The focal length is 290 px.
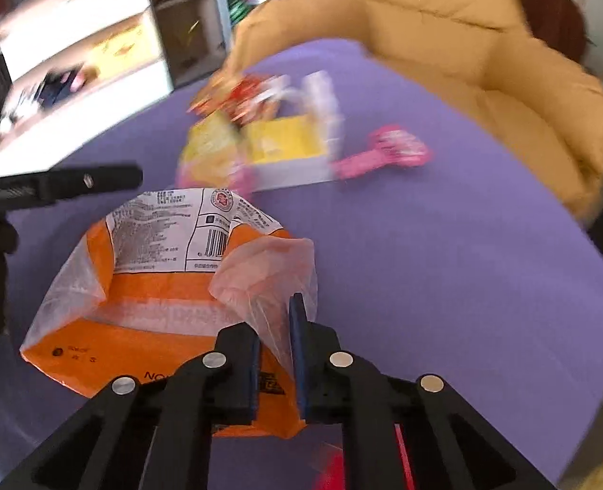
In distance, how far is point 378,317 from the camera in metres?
0.178

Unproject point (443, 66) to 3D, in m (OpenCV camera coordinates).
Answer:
(0.366, -0.433, 0.576)

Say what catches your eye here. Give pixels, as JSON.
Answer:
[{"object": "red dish", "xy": [338, 488]}]

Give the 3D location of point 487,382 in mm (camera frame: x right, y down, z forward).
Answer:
(124, 91, 150)

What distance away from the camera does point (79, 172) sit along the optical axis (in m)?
0.119

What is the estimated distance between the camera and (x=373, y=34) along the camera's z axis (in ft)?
1.977

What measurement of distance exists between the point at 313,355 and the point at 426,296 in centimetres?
12.9

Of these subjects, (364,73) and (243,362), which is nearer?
(243,362)

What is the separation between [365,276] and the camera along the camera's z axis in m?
0.194

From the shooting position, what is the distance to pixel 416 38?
1.889ft

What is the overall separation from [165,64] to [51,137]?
0.770m

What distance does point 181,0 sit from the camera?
3.608ft

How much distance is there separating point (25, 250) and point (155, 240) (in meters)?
0.212

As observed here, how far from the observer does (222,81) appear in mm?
280

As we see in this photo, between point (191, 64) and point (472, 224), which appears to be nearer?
point (472, 224)

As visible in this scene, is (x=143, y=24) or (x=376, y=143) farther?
(x=143, y=24)

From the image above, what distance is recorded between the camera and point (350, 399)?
0.220 feet

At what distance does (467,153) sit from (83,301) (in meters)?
0.340
